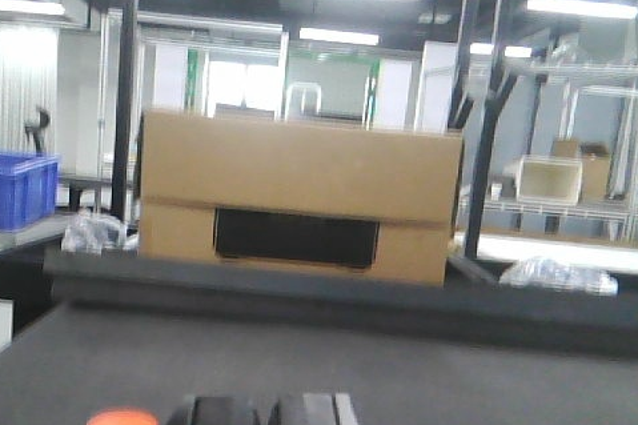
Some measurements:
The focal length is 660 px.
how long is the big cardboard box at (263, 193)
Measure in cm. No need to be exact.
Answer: About 45 centimetres, I think.
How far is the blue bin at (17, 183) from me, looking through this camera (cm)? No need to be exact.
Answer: The blue bin at (17, 183) sits about 157 centimetres away.
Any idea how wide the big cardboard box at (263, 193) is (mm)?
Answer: It's about 205 millimetres across.
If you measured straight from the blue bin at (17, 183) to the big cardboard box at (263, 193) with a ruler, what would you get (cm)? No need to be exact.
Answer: The distance is about 85 centimetres.
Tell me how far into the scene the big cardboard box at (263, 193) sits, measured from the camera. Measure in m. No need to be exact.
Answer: The big cardboard box at (263, 193) sits about 0.94 metres away.
